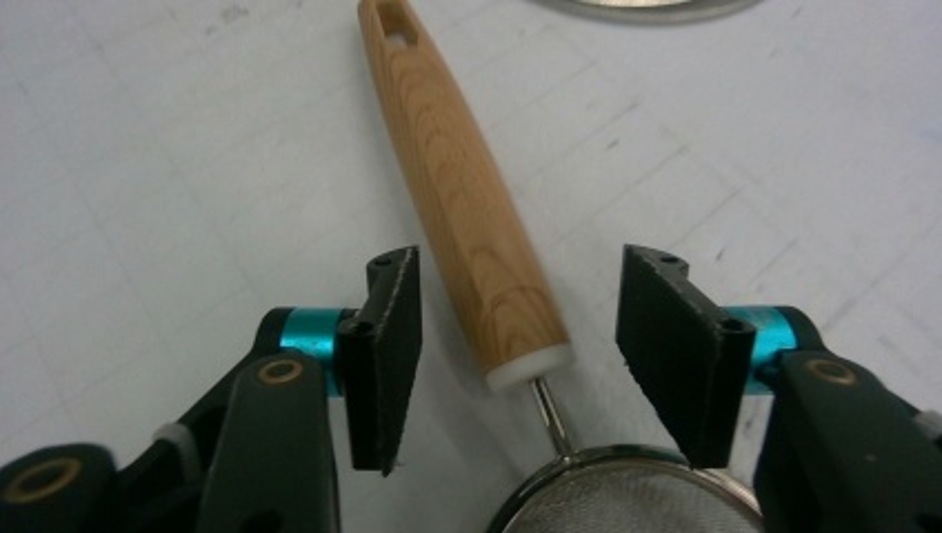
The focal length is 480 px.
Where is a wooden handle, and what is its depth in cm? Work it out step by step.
Position in the image: (467, 200)
Edge pixels: (413, 203), (495, 170)
Size in pixels = sqrt((495 - 413)^2 + (203 - 170)^2) = 88 px
Actual size ≈ 2.1 cm
Depth = focal length * actual size / size in pixels = 480 * 2.1 / 88 = 11.5 cm
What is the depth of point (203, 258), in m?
0.124
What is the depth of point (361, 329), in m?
0.071
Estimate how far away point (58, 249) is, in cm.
12.4
